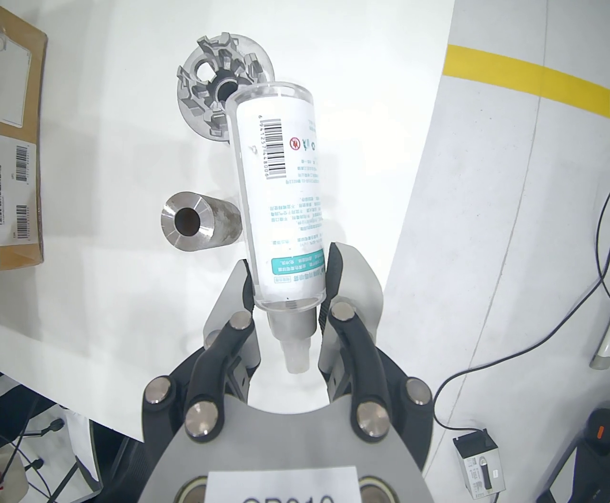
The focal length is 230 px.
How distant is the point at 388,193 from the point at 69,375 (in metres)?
0.383

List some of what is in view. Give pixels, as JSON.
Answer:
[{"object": "clear labelled bottle", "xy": [280, 199]}]

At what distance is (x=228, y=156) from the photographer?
0.186m

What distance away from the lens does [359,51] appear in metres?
0.164

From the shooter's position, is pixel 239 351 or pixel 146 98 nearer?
pixel 239 351

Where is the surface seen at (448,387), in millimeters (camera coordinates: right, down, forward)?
(463, 444, 717)

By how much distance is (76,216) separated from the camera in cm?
20.9

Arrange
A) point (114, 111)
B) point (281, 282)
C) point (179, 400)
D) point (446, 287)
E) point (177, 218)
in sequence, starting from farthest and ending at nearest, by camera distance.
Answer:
point (446, 287) → point (114, 111) → point (177, 218) → point (281, 282) → point (179, 400)

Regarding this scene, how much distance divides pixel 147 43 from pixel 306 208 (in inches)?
8.76

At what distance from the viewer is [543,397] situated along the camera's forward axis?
0.690m

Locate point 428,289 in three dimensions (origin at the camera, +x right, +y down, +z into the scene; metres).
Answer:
(0.379, 0.126, 0.698)

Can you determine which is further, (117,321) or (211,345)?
(117,321)

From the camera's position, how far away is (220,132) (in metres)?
0.132

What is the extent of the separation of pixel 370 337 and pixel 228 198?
0.158 meters

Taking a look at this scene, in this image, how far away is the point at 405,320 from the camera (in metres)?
0.712

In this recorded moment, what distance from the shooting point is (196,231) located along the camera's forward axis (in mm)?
158

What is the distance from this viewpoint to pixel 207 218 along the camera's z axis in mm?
144

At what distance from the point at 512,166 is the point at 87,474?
153.5cm
